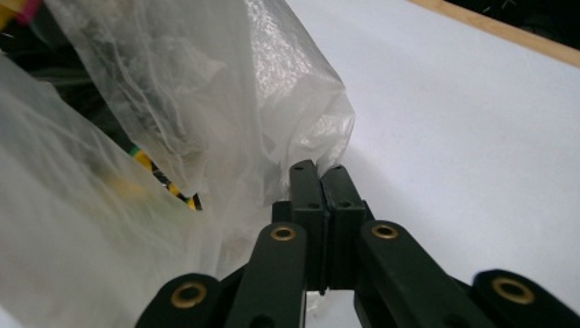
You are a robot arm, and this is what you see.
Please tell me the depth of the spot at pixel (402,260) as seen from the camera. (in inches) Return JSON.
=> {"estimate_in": 2.4}
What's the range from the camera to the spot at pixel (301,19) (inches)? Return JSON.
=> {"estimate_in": 13.1}
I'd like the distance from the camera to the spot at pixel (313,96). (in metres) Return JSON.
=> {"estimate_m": 0.131}
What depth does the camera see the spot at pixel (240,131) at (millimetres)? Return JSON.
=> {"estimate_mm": 134}
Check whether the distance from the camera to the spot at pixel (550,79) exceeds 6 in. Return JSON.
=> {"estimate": true}
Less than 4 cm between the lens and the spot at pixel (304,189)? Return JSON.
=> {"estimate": false}
